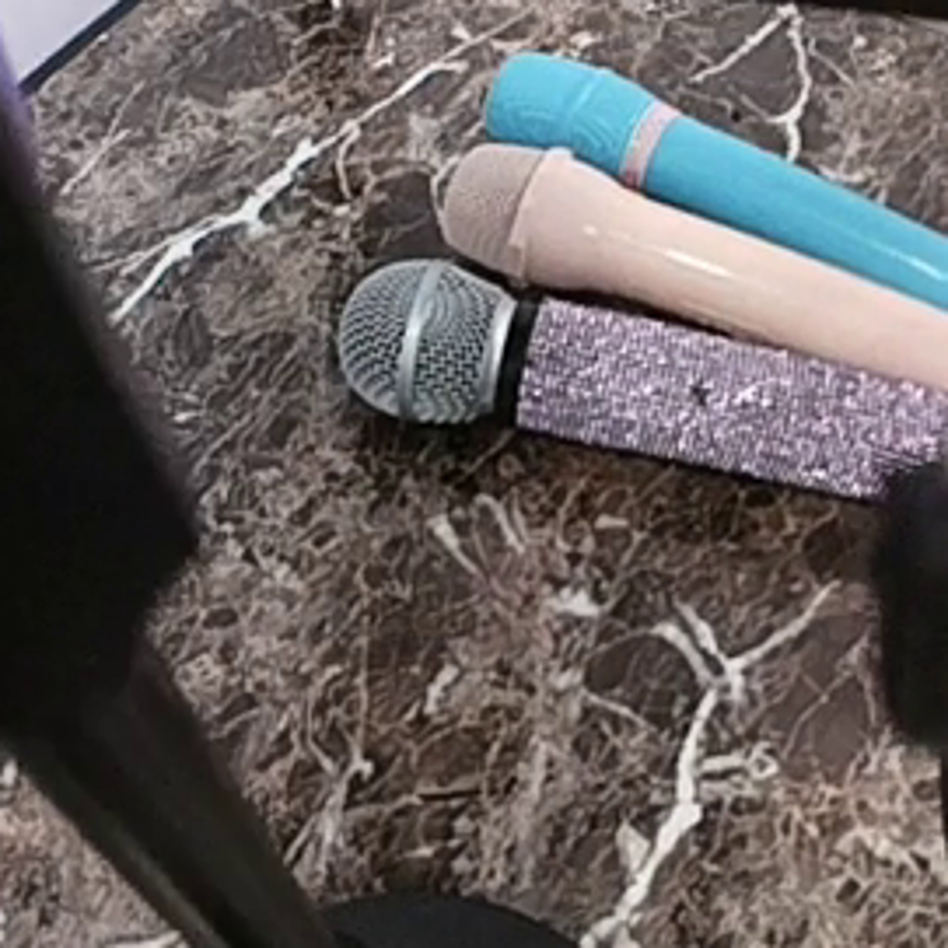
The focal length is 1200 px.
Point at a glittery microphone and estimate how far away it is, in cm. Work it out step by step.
Pixel: (435, 348)
Edge pixels: (638, 453), (661, 322)
Apparent size = sqrt((661 - 638)**2 + (453 - 322)**2) = 133 px
Real size ~ 3.9 cm
Distance from the camera = focal length * real size / apparent size = 1200 * 3.9 / 133 = 35.2 cm
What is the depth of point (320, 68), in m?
0.498
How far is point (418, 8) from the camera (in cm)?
53.2
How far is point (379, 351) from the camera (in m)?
0.346
